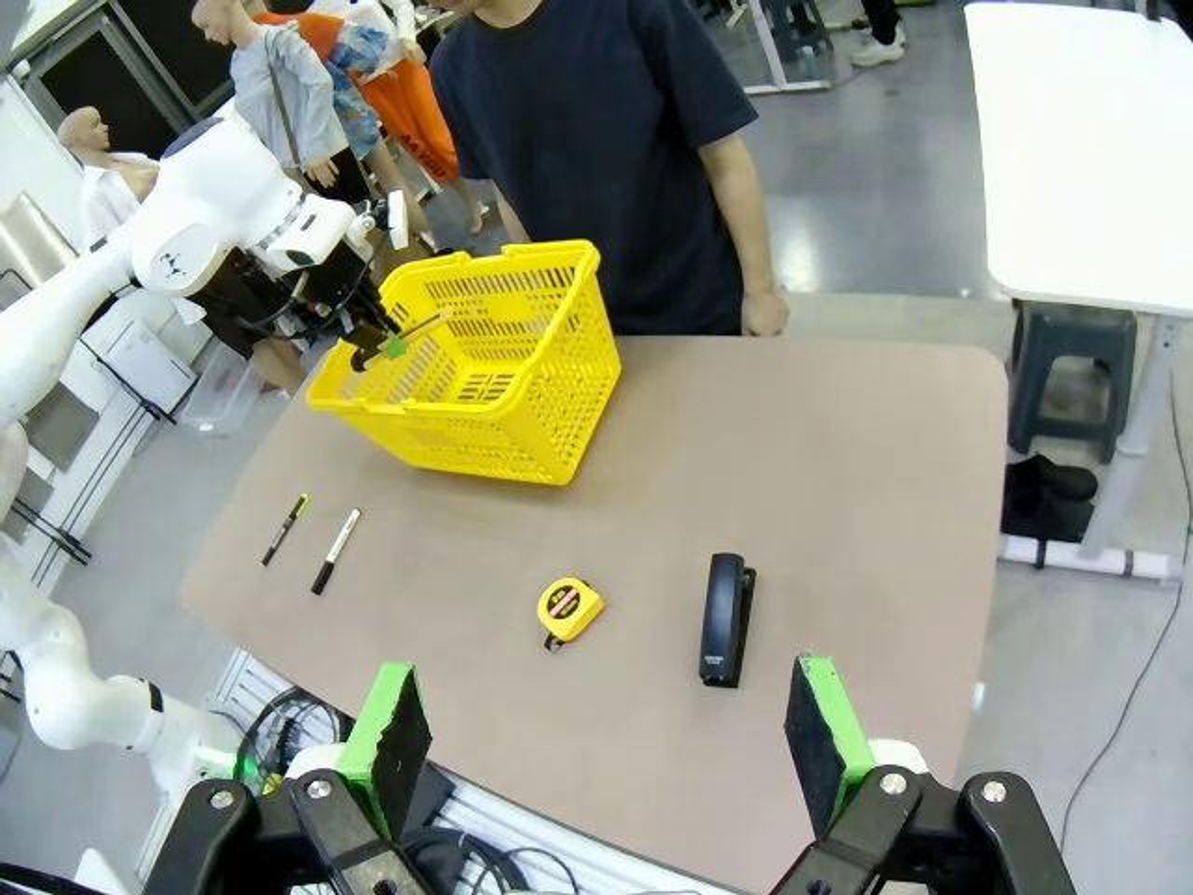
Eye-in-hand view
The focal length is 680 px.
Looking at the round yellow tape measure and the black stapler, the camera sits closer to the black stapler.
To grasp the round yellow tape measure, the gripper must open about 5.9 centimetres.
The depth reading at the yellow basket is 65.3 centimetres.
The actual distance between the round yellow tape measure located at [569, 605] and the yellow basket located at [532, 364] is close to 24.4 centimetres.
